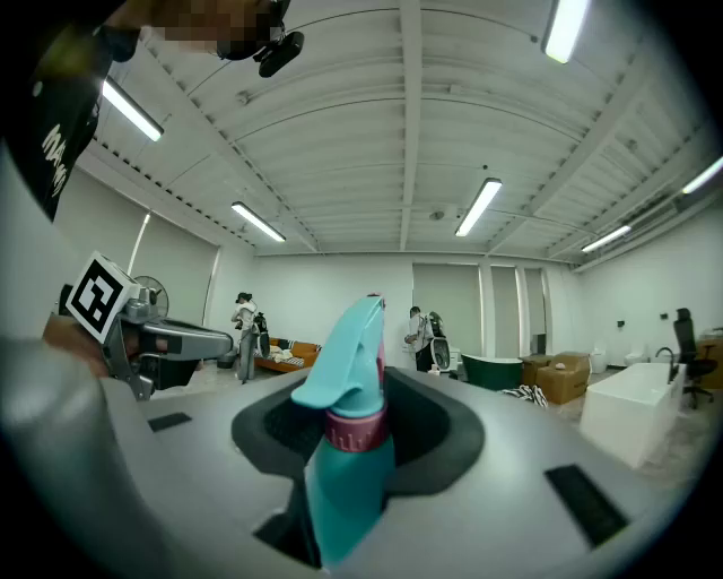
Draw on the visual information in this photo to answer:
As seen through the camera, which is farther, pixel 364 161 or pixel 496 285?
pixel 496 285

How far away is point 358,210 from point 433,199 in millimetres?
1099

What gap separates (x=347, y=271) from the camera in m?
3.711

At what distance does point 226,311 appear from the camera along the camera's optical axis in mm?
3363

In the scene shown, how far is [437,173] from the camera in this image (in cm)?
168.1

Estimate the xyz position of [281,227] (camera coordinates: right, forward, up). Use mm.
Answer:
(-1615, 3157, 1147)

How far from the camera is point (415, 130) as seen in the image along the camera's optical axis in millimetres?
1082

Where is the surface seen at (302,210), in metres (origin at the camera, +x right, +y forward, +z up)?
(-0.985, 2.590, 1.213)

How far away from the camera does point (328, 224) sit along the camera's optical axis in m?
3.004

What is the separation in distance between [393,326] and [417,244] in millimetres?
1718

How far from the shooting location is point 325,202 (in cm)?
240.5

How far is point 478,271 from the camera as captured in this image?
3305 mm

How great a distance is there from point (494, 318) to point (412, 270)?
1.958m

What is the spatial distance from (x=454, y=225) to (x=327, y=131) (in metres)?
2.411

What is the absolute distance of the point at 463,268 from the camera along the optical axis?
11.074ft

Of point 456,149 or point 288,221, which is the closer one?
point 456,149

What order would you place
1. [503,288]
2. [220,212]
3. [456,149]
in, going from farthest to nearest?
[503,288] → [220,212] → [456,149]
